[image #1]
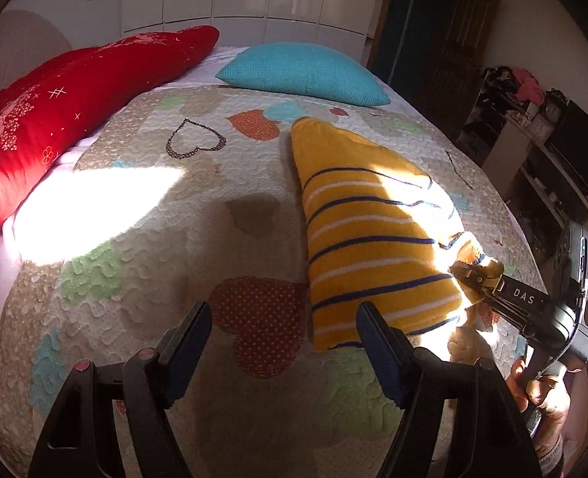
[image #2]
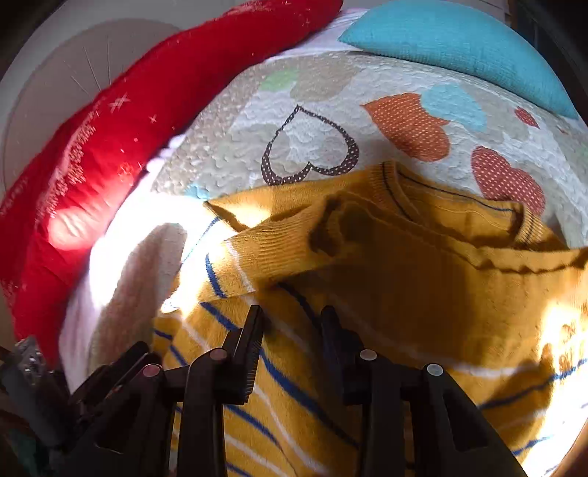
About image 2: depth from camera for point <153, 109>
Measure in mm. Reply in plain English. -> Roughly 260 mm from the viewpoint.
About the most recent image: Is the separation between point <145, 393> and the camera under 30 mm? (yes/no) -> No
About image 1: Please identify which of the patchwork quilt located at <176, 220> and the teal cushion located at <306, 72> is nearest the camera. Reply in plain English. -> The patchwork quilt is closest.
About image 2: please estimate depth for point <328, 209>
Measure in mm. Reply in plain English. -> The depth is 127 mm.
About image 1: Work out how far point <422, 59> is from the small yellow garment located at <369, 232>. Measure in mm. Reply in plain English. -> They're about 3466 mm apart.
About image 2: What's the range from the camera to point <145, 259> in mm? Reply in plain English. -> Roughly 225 mm.
